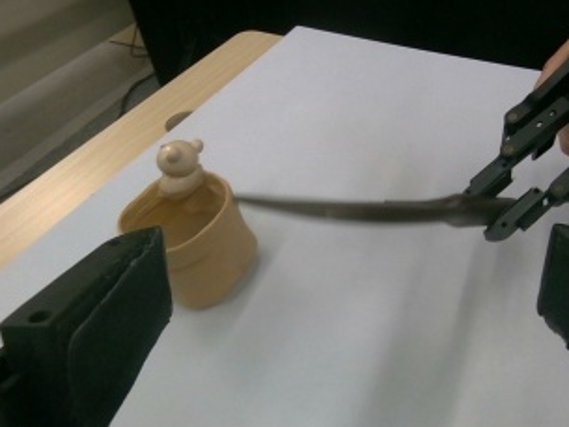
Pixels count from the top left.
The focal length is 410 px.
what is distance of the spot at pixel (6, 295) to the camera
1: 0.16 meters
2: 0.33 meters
2
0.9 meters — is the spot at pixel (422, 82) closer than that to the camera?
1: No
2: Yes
2
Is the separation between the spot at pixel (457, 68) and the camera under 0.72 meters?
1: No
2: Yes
2
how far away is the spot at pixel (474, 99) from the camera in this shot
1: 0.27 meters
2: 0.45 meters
2
